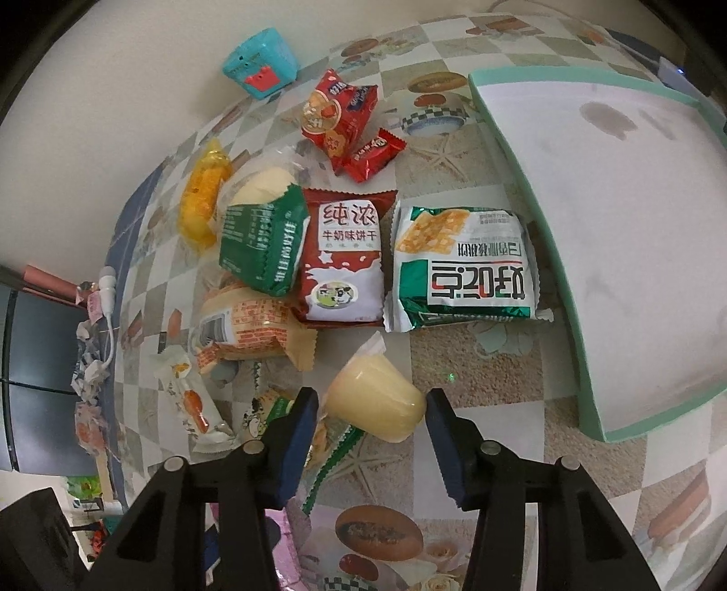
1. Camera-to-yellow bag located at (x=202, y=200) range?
It's about 18.7 centimetres away.
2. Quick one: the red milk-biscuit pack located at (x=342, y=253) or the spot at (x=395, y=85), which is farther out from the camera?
The spot at (x=395, y=85) is deeper.
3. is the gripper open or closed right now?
partly open, around a pale yellow cup
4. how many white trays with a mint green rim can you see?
there's just one.
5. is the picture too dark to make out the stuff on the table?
no, it's lit well enough
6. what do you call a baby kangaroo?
a joey
